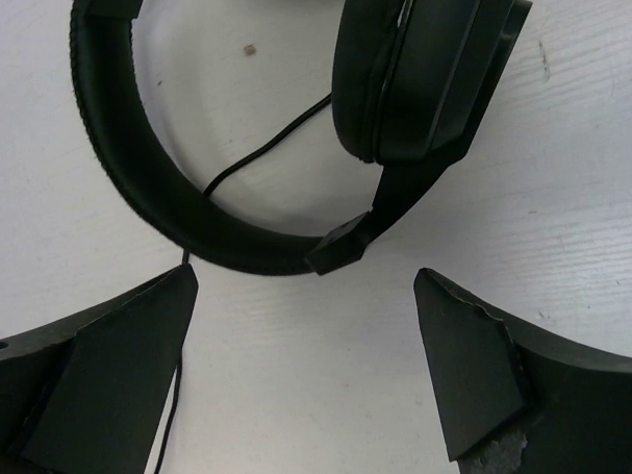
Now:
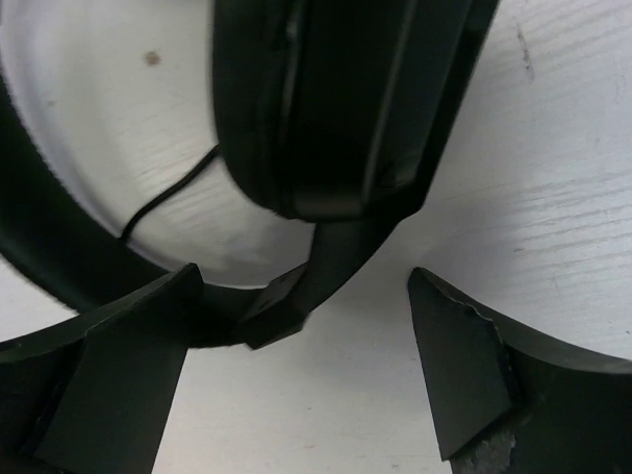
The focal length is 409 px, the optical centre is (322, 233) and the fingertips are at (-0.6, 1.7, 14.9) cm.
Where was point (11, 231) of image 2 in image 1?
[132, 177]
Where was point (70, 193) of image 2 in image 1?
[168, 155]
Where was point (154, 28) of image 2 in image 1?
[253, 27]
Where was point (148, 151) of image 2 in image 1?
[235, 124]
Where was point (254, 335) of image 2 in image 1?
[322, 262]
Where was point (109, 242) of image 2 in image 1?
[197, 196]
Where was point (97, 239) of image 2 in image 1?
[188, 193]
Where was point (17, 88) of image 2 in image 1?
[137, 68]
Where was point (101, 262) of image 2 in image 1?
[194, 208]
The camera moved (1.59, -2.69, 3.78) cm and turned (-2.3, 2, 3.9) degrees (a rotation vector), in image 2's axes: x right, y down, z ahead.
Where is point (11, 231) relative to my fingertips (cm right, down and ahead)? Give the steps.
Same point in image 1: (132, 177)
Lens distortion: small
Corrected for the turn = (132, 177) rotated by (2.3, -2, -3.9) degrees = (109, 173)
Disparity in x = 109 − 11 = 98 px
Pixels from centre = 109 − 322 = -213 px
Depth = (focal length × move right − pixels from centre × move ahead) / disparity = (409 × 1.59 − (-213) × 3.78) / 98 = (650.31 − (-805.14)) / 98 = 1455.45 / 98 = 14.9 cm
Right of the camera ≈ -11.5 cm
Down from the camera ≈ -0.1 cm
Offset = (right, down, depth) − fingertips = (-11.5, -0.1, 14.9) − (-0.6, 1.7, 14.9) = (-10.9, -1.8, 0.0) cm
Would closing now pinch that exact spot? no
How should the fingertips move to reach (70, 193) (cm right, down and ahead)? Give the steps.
Same point in image 1: (168, 155)
Lens distortion: small
Corrected for the turn = (168, 155) rotated by (2.3, -2, -3.9) degrees = (144, 148)
Disparity in x = 144 − 70 = 74 px
Pixels from centre = 144 − 322 = -178 px
Depth = (focal length × move right − pixels from centre × move ahead) / disparity = (409 × 1.59 − (-178) × 3.78) / 74 = (650.31 − (-672.84)) / 74 = 1323.15 / 74 = 17.9 cm
Right of the camera = (x − centre x) × depth / focal length = (70 − 322) × 17.9 / 409 = -11.0 cm
Down from the camera = (y − centre y) × depth / focal length = (193 − 233) × 17.9 / 409 = -1.8 cm
Offset = (right, down, depth) − fingertips = (-11.0, -1.8, 17.9) − (-0.6, 1.7, 14.9) = (-10.4, -3.5, 3.0) cm
Would closing now pinch that exact spot? no
